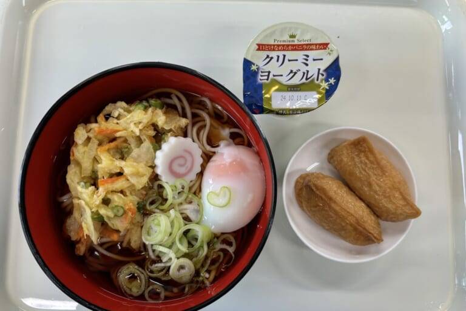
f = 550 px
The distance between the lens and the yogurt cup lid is 39.4 cm.
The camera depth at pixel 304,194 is 39.9 cm.
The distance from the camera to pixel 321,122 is 42.9 cm.
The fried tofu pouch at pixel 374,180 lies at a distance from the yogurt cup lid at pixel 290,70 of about 10.1 cm.
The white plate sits 42.7 cm from the camera.
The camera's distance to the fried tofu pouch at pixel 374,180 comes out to 40.1 cm.
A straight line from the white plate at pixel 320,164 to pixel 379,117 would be 6.1 cm long.
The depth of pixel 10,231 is 41.3 cm.
